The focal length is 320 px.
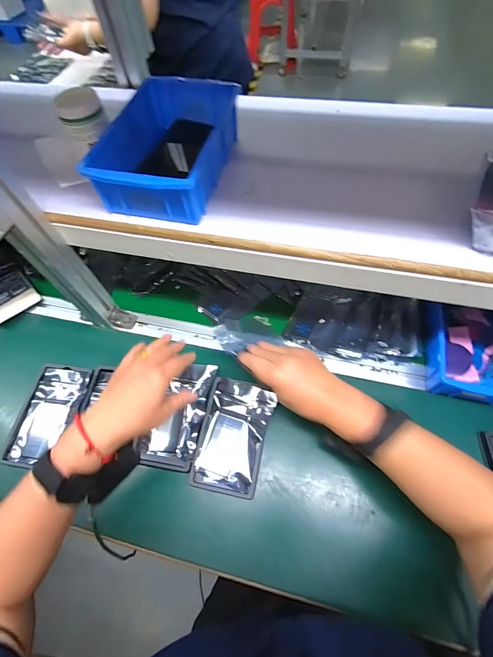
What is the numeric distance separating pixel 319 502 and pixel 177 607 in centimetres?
32.9

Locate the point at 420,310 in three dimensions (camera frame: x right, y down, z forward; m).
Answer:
(0.294, -0.030, 0.536)

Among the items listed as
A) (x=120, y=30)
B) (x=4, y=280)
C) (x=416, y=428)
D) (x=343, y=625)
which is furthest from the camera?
(x=4, y=280)

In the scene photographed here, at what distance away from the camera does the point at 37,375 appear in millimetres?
529

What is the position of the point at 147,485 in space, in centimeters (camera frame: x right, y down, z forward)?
(-16.6, 26.2, 52.9)

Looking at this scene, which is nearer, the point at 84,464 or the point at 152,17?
the point at 84,464

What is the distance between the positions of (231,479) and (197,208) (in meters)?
0.360

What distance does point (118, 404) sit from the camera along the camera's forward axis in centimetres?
33.3

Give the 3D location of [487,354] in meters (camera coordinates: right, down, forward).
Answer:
(0.371, 0.040, 0.488)

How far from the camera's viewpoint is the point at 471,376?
465mm

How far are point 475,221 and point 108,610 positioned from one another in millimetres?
738

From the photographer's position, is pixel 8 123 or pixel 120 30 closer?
pixel 120 30

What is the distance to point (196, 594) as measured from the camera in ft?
1.764

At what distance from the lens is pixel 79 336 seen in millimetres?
565

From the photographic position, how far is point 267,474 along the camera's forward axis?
0.448m

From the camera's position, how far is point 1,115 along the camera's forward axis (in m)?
0.602

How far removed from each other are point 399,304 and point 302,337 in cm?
17.2

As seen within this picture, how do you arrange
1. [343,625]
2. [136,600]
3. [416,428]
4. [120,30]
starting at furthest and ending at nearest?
[136,600] > [120,30] > [416,428] > [343,625]

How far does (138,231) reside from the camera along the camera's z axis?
379mm

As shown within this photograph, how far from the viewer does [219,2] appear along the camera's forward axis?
31.09 inches

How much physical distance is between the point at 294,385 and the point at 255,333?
15.1 centimetres

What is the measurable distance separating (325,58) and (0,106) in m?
2.321

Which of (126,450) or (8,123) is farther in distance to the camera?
(8,123)
